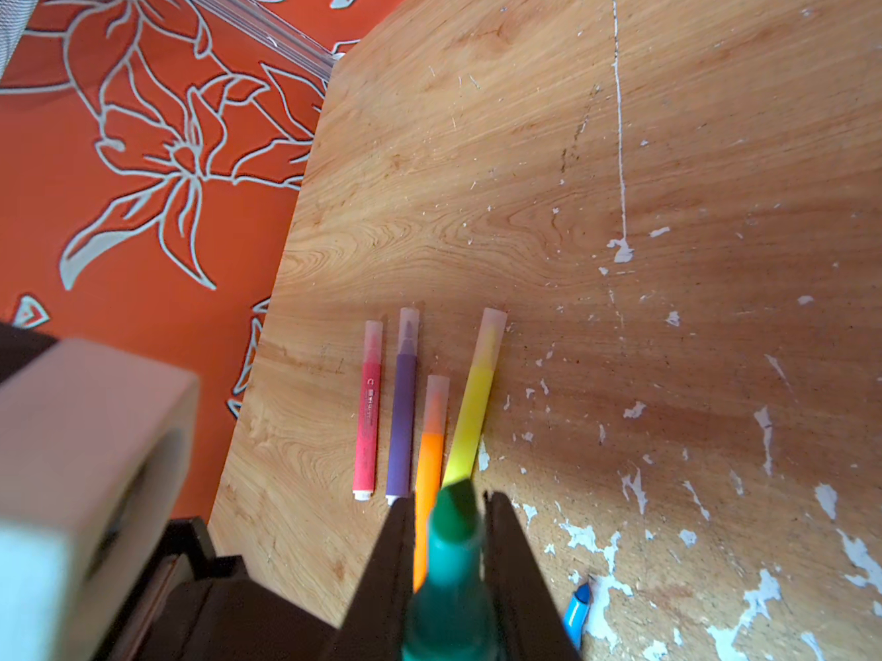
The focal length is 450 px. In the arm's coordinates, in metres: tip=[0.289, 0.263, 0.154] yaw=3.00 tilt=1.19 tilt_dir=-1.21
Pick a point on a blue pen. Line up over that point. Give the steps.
Blue pen: at (578, 610)
Where the gripper would land: (455, 519)
Offset right in the image ≈ -0.067 m, ignoring height (the point only appears right of the landing spot because of the viewpoint)
Offset up in the image ≈ -0.032 m
Image right, in the arm's axes = (cos(yaw), sin(yaw)) = (cos(3.00), sin(3.00)) = (-0.990, 0.141)
Image up, in the arm's axes = (-sin(yaw), cos(yaw)) = (-0.141, -0.990)
Move = offset right × image right + offset up × image up = -0.067 × (-0.990, 0.141) + (-0.032) × (-0.141, -0.990) = (0.071, 0.022) m
Goal = tip + move = (0.289, 0.263) + (0.071, 0.022) = (0.360, 0.285) m
Distance to move = √(0.071² + 0.022²) = 0.074 m
Lined up before moving (within 0.02 m)? 0.074 ≥ 0.02, so no
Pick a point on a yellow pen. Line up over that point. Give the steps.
Yellow pen: at (472, 412)
Where the gripper would land: (455, 519)
Offset right in the image ≈ -0.130 m, ignoring height (the point only appears right of the landing spot because of the viewpoint)
Offset up in the image ≈ 0.057 m
Image right, in the arm's axes = (cos(yaw), sin(yaw)) = (cos(3.00), sin(3.00)) = (-0.990, 0.141)
Image up, in the arm's axes = (-sin(yaw), cos(yaw)) = (-0.141, -0.990)
Move = offset right × image right + offset up × image up = -0.130 × (-0.990, 0.141) + 0.057 × (-0.141, -0.990) = (0.121, -0.075) m
Goal = tip + move = (0.289, 0.263) + (0.121, -0.075) = (0.410, 0.188) m
Distance to move = √(0.121² + (-0.075)²) = 0.142 m
Lined up before moving (within 0.02 m)? 0.142 ≥ 0.02, so no
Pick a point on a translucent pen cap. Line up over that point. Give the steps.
Translucent pen cap: at (375, 323)
Where the gripper would land: (455, 519)
Offset right in the image ≈ -0.249 m
Offset up in the image ≈ 0.145 m
Image right, in the arm's axes = (cos(yaw), sin(yaw)) = (cos(3.00), sin(3.00)) = (-0.990, 0.141)
Image up, in the arm's axes = (-sin(yaw), cos(yaw)) = (-0.141, -0.990)
Move = offset right × image right + offset up × image up = -0.249 × (-0.990, 0.141) + 0.145 × (-0.141, -0.990) = (0.226, -0.179) m
Goal = tip + move = (0.289, 0.263) + (0.226, -0.179) = (0.515, 0.084) m
Distance to move = √(0.226² + (-0.179)²) = 0.288 m
Lined up before moving (within 0.02 m)? 0.288 ≥ 0.02, so no
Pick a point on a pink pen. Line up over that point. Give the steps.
Pink pen: at (370, 387)
Where the gripper would land: (455, 519)
Offset right in the image ≈ -0.252 m
Offset up in the image ≈ 0.093 m
Image right, in the arm's axes = (cos(yaw), sin(yaw)) = (cos(3.00), sin(3.00)) = (-0.990, 0.141)
Image up, in the arm's axes = (-sin(yaw), cos(yaw)) = (-0.141, -0.990)
Move = offset right × image right + offset up × image up = -0.252 × (-0.990, 0.141) + 0.093 × (-0.141, -0.990) = (0.236, -0.128) m
Goal = tip + move = (0.289, 0.263) + (0.236, -0.128) = (0.525, 0.135) m
Distance to move = √(0.236² + (-0.128)²) = 0.268 m
Lined up before moving (within 0.02 m)? 0.268 ≥ 0.02, so no
